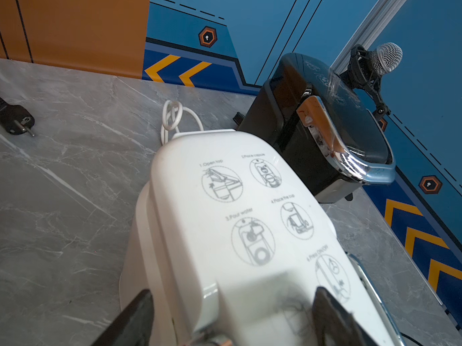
Across and up/down, how far is the white machine at (235, 249) from where the TCP is pointing?
0.1cm right; 1.2cm up
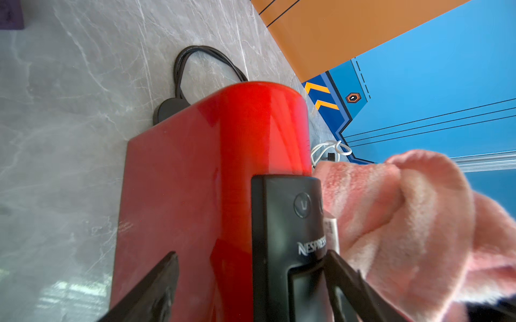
Across and up/down, how far is the pink cloth at (427, 236) from where the TCP is pointing?
10.4cm right; 0.1cm up
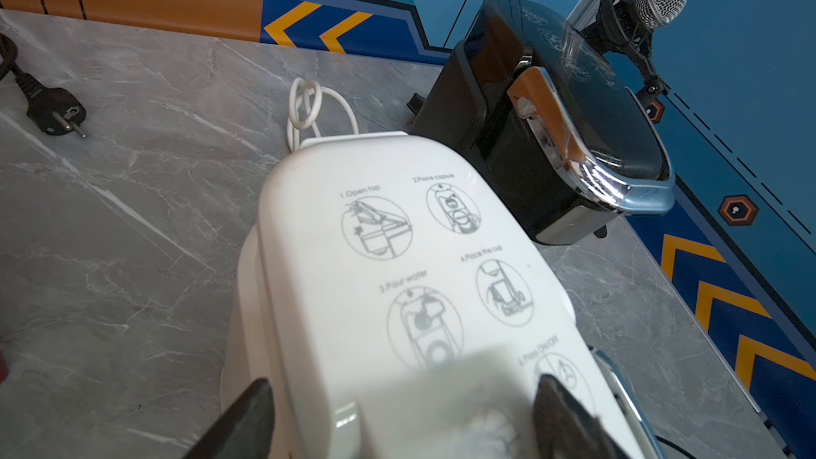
Across and up/down, how far is the white machine at (404, 319) from where the TCP is pointing?
0.0cm left; 1.4cm up
